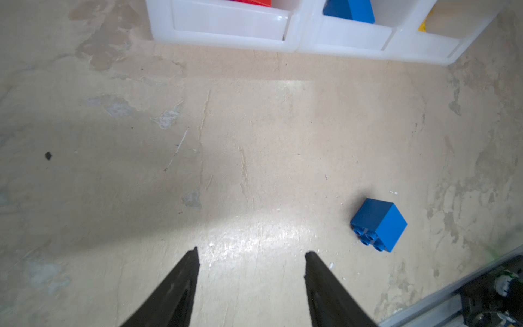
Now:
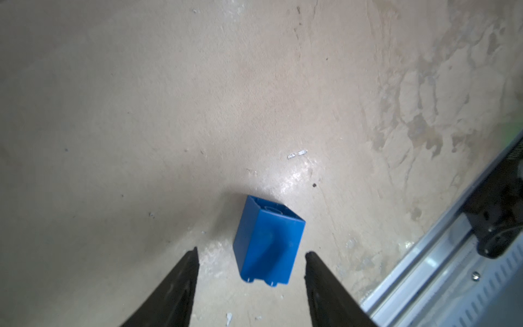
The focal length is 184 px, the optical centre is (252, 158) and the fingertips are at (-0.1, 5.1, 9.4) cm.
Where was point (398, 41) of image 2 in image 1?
[450, 167]
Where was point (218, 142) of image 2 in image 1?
[365, 162]
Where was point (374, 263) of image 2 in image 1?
[408, 290]
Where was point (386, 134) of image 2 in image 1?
[434, 212]
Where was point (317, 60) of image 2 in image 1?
[416, 152]
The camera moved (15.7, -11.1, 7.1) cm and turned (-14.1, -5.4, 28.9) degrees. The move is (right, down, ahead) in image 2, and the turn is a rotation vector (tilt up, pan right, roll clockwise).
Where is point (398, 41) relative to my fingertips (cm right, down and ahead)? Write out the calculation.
Match in image 1: (450, 167)
Lens distortion: small
With the camera's turn undone = (450, 167) rotated by (14.1, 5.4, -28.9) degrees = (476, -4)
Disparity in x = 476 - 398 = 78 px
Pixels from centre = 476 - 252 = 224 px
Depth = (focal length · move right - pixels from centre · move ahead) / disparity = (184 · 15.7 - 224 · 7.1) / 78 = (2888.8 - 1590.4) / 78 = 1298.4 / 78 = 16.6 cm
Right of the camera ≈ 13.2 cm
Down from the camera ≈ -9.9 cm
Offset = (right, down, depth) - fingertips = (13.2, -9.9, 16.6) - (-0.1, 5.1, 9.4) = (13.3, -15.0, 7.2) cm
Between the fingers? no
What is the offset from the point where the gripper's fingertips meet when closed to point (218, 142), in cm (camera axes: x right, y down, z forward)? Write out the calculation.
Match in image 1: (365, 162)
Lens distortion: small
With the camera's turn undone = (365, 162) rotated by (14.1, 5.4, -28.9) degrees = (372, 48)
Disparity in x = 372 - 218 = 154 px
Pixels from centre = 372 - 252 = 120 px
Depth = (focal length · move right - pixels from centre · move ahead) / disparity = (184 · 15.7 - 120 · 7.1) / 154 = (2888.8 - 852) / 154 = 2036.8 / 154 = 13.2 cm
Right of the camera = (x - centre x) · depth / focal length = (218 - 252) · 13.2 / 184 = -2.4 cm
Down from the camera = (y - centre y) · depth / focal length = (142 - 158) · 13.2 / 184 = -1.1 cm
Offset = (right, down, depth) - fingertips = (-2.4, -1.1, 13.2) - (-0.1, 5.1, 9.4) = (-2.3, -6.2, 3.8) cm
Between the fingers? no
